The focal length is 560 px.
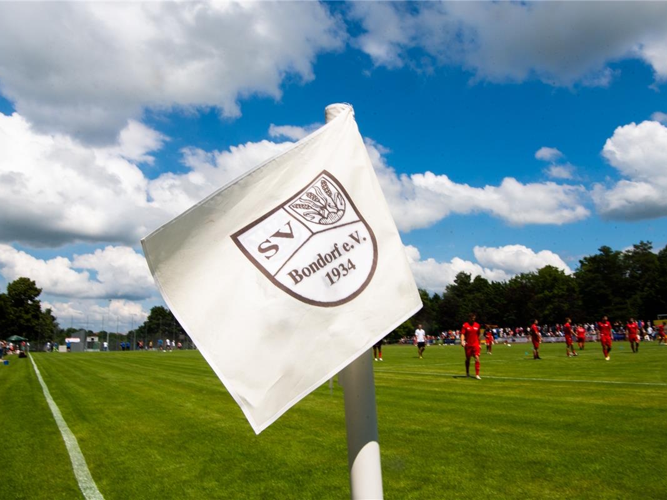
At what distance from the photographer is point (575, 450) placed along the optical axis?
23.7 ft

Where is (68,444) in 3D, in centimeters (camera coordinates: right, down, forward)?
(-434, 319, 924)

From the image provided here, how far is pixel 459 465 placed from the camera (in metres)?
6.70

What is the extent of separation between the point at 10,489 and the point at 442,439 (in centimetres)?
566

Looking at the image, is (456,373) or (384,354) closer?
(456,373)

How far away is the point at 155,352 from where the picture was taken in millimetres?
72025

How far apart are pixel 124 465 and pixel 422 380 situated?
11.6 meters

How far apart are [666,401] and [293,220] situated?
11.9 meters

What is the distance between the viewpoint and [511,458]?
273 inches

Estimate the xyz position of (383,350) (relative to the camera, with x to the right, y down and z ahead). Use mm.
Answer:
(4905, 9827, 54520)

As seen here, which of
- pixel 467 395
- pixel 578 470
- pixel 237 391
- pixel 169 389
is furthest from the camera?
pixel 169 389

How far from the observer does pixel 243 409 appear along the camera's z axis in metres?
1.58

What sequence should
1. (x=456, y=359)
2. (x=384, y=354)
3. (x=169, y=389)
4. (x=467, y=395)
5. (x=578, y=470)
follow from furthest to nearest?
(x=384, y=354) → (x=456, y=359) → (x=169, y=389) → (x=467, y=395) → (x=578, y=470)

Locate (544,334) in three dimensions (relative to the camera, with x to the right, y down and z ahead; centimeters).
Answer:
(2927, 1165, 7655)

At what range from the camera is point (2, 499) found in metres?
6.32

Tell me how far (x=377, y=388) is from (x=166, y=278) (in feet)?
48.0

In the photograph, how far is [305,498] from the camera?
5782 mm

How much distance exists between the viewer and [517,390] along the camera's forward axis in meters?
13.8

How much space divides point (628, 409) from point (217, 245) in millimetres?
10728

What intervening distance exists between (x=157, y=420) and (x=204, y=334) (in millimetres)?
10552

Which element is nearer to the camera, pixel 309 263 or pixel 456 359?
pixel 309 263

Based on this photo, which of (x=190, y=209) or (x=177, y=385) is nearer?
(x=190, y=209)

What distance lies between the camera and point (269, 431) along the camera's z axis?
9.29 meters
